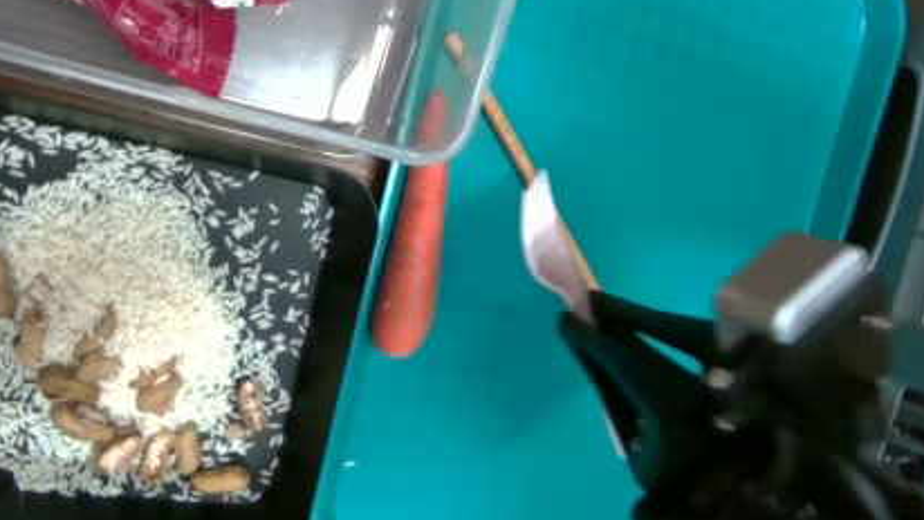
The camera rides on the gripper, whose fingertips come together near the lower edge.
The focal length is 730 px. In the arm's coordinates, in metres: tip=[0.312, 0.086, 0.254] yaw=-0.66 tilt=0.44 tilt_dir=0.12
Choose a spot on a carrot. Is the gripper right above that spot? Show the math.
Carrot: at (404, 312)
Spot straight below the gripper: (194, 243)
Gap right in the picture ≈ 0.096 m
Gap up in the picture ≈ -0.033 m
Picture right, in the arm's axes = (cos(yaw), sin(yaw)) = (cos(-0.66), sin(-0.66)) = (0.790, -0.613)
Picture up, in the arm's axes = (-sin(yaw), cos(yaw)) = (0.613, 0.790)
Move = gap right × picture right + gap up × picture up = 0.096 × (0.790, -0.613) + (-0.033) × (0.613, 0.790) = (0.056, -0.085) m
New position = tip + move = (0.312, 0.086) + (0.056, -0.085) = (0.368, 0.001) m
Distance to move = √(0.056² + (-0.085)²) = 0.102 m
Lined up (within 0.02 m)? 0.102 ≥ 0.02, so no
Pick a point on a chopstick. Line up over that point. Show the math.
Chopstick: at (523, 171)
Spot straight below the gripper: (194, 243)
Gap right in the picture ≈ 0.167 m
Gap up in the picture ≈ 0.034 m
Picture right, in the arm's axes = (cos(yaw), sin(yaw)) = (cos(-0.66), sin(-0.66)) = (0.790, -0.613)
Picture up, in the arm's axes = (-sin(yaw), cos(yaw)) = (0.613, 0.790)
Move = gap right × picture right + gap up × picture up = 0.167 × (0.790, -0.613) + 0.034 × (0.613, 0.790) = (0.153, -0.076) m
New position = tip + move = (0.312, 0.086) + (0.153, -0.076) = (0.465, 0.010) m
Distance to move = √(0.153² + (-0.076)²) = 0.171 m
Lined up to begin with (within 0.02 m)? 0.171 ≥ 0.02, so no
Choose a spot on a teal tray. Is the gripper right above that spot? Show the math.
Teal tray: at (709, 32)
Spot straight below the gripper: (194, 243)
Gap right in the picture ≈ 0.289 m
Gap up in the picture ≈ 0.113 m
Picture right, in the arm's axes = (cos(yaw), sin(yaw)) = (cos(-0.66), sin(-0.66)) = (0.790, -0.613)
Picture up, in the arm's axes = (-sin(yaw), cos(yaw)) = (0.613, 0.790)
Move = gap right × picture right + gap up × picture up = 0.289 × (0.790, -0.613) + 0.113 × (0.613, 0.790) = (0.298, -0.088) m
New position = tip + move = (0.312, 0.086) + (0.298, -0.088) = (0.610, -0.002) m
Distance to move = √(0.298² + (-0.088)²) = 0.311 m
Lined up (within 0.02 m)? 0.311 ≥ 0.02, so no
